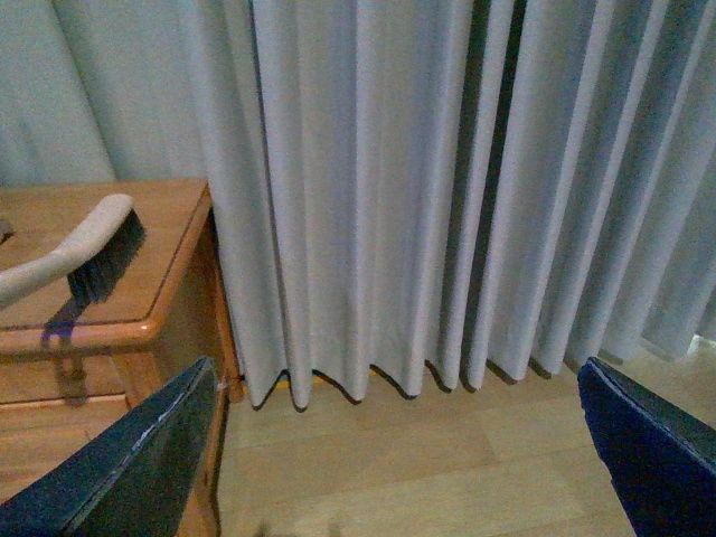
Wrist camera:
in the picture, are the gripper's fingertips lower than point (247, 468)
no

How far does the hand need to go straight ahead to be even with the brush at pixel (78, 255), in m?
0.291 m

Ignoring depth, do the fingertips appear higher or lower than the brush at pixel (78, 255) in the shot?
lower

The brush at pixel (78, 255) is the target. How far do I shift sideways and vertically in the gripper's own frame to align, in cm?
27.1 cm to the left, then 12.4 cm down

